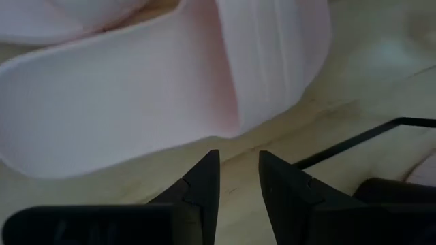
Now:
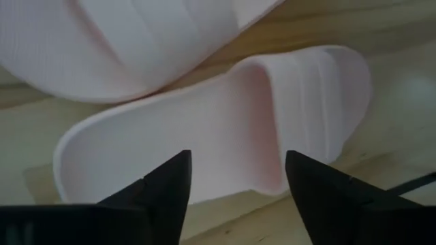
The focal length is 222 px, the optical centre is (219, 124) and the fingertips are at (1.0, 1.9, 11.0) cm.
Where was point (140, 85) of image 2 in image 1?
[76, 24]
